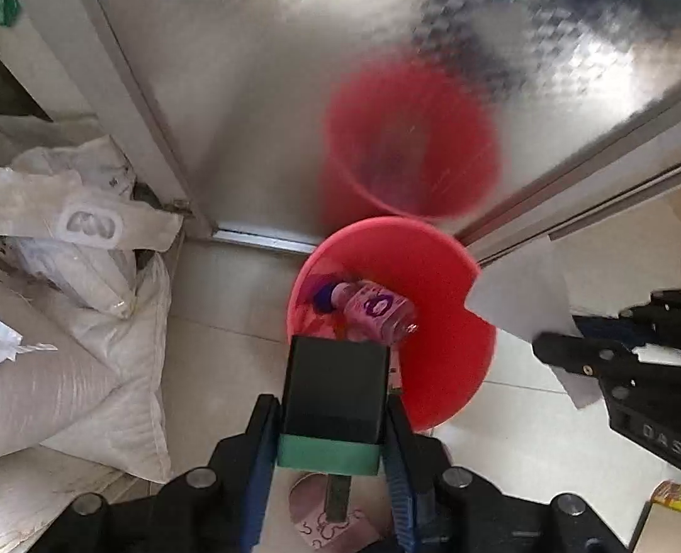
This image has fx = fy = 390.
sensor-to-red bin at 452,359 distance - 0.415 m
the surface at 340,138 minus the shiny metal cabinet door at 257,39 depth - 0.094 m
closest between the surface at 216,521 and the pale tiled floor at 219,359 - the surface at 216,521
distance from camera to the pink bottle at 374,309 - 0.398 m
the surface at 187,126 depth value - 0.259 m
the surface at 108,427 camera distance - 0.346 m
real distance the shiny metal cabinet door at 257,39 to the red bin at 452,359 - 0.368 m
